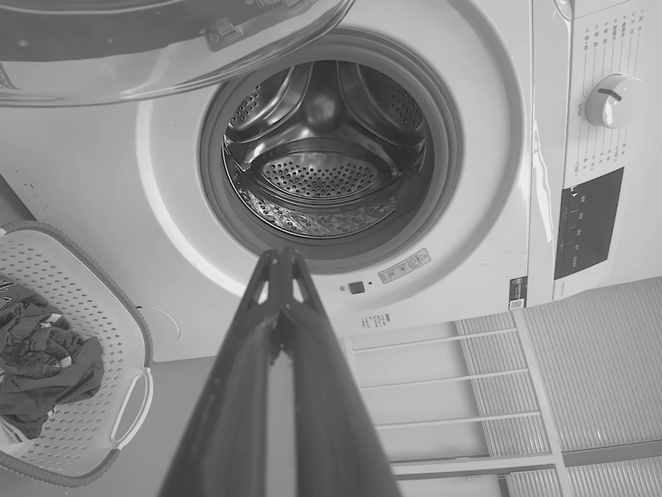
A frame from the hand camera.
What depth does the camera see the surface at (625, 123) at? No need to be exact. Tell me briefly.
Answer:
Maybe 41 cm.
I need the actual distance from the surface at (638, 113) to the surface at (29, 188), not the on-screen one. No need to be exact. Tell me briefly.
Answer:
Best guess: 81 cm.
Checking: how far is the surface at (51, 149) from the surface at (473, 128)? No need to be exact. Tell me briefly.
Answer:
Around 55 cm.
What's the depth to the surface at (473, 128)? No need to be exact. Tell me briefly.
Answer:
Roughly 43 cm.
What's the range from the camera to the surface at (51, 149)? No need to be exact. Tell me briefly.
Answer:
It's 41 cm away.
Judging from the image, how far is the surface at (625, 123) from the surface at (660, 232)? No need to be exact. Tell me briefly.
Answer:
Just about 24 cm.
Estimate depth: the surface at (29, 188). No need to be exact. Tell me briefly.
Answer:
Its depth is about 44 cm.
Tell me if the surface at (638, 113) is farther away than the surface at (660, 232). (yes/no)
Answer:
No
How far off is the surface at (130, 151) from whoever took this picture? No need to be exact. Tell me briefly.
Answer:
Estimated at 41 cm.
